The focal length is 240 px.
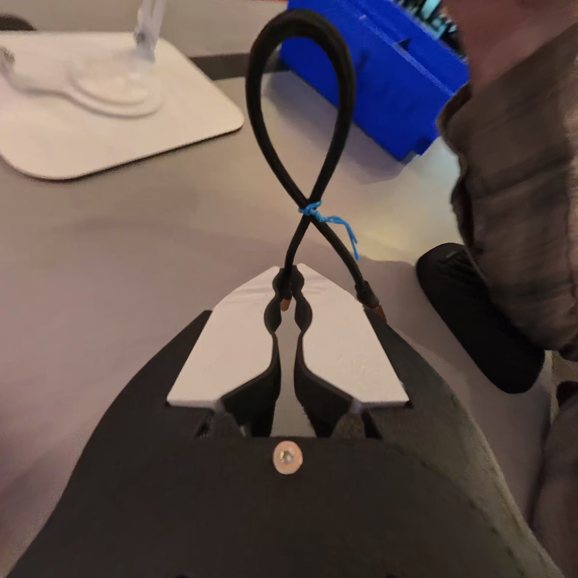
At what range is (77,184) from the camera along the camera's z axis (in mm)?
190

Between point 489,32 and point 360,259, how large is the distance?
187mm

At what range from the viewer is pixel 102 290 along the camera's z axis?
16.6 centimetres

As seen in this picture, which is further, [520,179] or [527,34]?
[520,179]

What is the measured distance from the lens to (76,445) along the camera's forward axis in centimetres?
13.1

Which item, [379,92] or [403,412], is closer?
[403,412]

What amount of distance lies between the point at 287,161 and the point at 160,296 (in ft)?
0.724

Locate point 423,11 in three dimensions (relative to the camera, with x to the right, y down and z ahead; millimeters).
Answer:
(2319, -4792, 4184)

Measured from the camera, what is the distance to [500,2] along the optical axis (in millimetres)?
152

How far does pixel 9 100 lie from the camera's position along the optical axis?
7.66 inches

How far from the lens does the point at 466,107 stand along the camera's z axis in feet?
0.625

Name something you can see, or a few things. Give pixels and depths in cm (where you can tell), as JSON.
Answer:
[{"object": "sleeve", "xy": [516, 187], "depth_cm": 19.6}, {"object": "white stand", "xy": [109, 125], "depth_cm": 21.9}, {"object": "black USB-C cable", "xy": [262, 125]}, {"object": "blue bin", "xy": [391, 78], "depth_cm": 33.1}]

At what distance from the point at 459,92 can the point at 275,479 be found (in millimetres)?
302

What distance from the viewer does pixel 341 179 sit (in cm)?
32.2

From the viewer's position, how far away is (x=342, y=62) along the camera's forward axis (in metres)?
0.067

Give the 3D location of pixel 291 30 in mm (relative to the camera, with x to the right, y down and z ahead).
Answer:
(1, -69, 64)

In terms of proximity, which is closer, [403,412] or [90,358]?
[403,412]

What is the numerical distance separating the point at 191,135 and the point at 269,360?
0.888 ft
